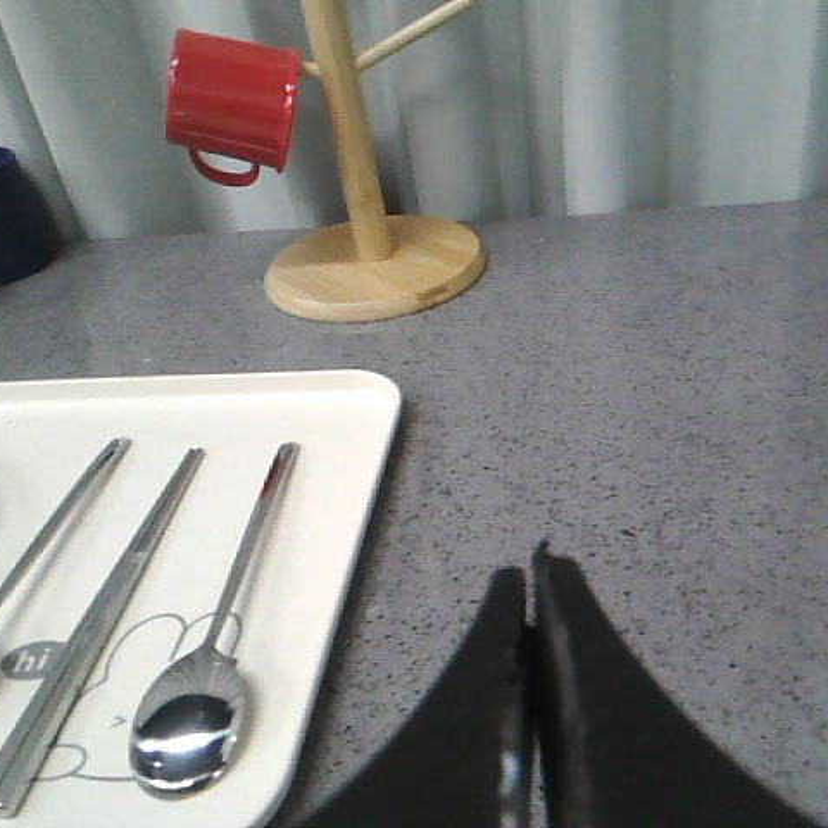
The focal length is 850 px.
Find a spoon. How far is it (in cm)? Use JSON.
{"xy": [190, 715], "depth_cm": 28.5}
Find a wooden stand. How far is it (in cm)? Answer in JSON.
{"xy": [378, 266], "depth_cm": 56.6}
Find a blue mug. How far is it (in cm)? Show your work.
Position in the image: (18, 242)
Opposite edges: (17, 163), (17, 280)
Span in the image = 280 - 163 = 117 px
Physical span ~ 8.2 cm
Distance from the camera = focal length * physical span / span in the image = 850 * 8.2 / 117 = 59.6 cm
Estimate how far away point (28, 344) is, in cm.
53.4
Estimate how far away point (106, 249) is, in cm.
64.9
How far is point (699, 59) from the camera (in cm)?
59.2
